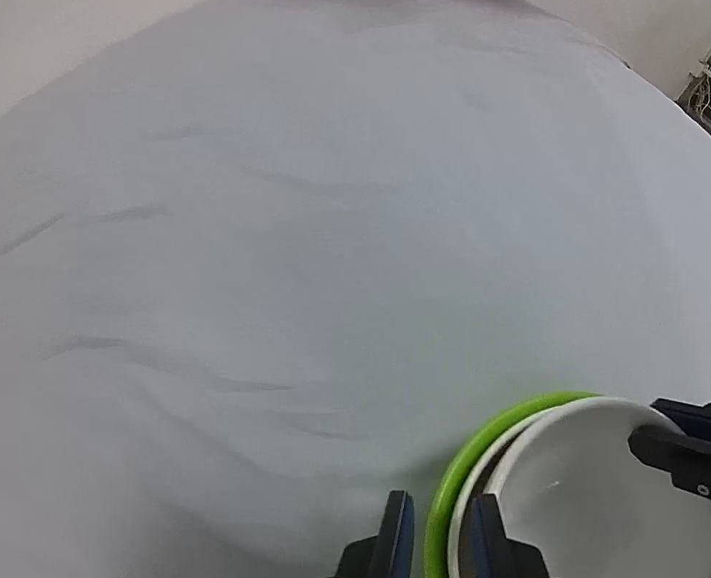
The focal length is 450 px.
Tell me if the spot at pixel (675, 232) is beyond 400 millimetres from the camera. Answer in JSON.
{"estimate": false}
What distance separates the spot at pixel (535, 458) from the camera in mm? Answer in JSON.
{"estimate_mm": 163}
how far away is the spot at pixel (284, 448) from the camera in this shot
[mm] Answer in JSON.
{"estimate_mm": 194}
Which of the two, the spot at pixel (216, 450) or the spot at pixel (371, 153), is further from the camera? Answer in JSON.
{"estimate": "spot at pixel (371, 153)"}
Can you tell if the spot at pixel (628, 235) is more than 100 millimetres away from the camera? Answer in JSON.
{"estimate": true}
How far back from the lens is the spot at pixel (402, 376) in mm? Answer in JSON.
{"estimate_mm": 212}
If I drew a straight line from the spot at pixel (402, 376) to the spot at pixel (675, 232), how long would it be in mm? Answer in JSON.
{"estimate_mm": 242}
